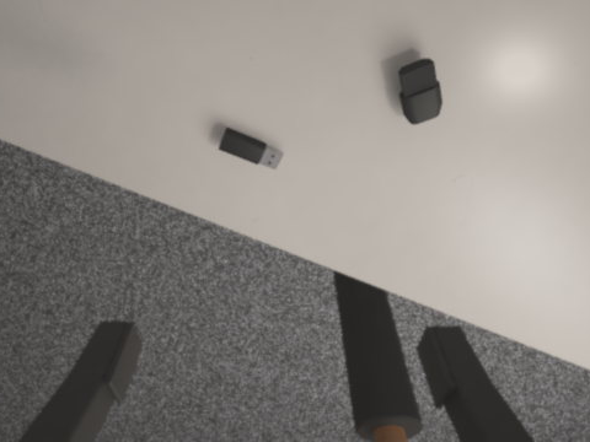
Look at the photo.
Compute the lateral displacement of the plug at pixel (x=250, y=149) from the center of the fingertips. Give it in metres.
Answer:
0.020 metres left
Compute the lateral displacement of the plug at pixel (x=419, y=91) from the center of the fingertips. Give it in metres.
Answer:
0.074 metres right
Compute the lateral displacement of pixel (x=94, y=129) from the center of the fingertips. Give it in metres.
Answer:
0.117 metres left
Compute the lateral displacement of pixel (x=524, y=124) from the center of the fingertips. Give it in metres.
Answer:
0.146 metres right
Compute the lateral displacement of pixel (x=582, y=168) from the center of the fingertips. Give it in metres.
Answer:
0.197 metres right
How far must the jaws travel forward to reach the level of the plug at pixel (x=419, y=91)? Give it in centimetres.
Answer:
about 12.8 centimetres
